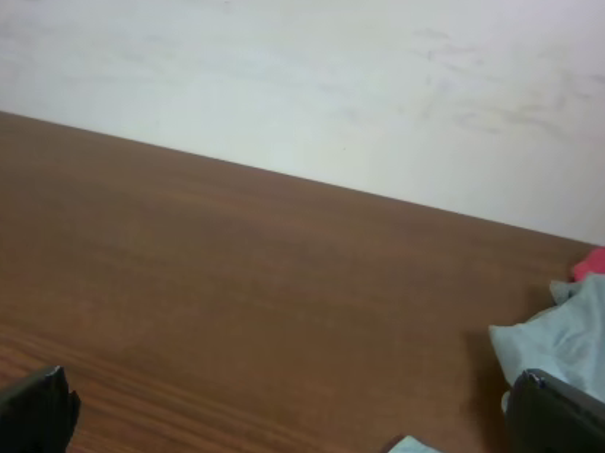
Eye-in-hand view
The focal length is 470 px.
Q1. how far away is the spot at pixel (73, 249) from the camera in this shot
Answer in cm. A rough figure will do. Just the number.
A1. 42

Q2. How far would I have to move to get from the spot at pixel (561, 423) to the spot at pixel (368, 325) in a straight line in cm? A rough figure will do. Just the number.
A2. 32

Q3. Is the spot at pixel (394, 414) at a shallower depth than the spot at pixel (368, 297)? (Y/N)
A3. Y.

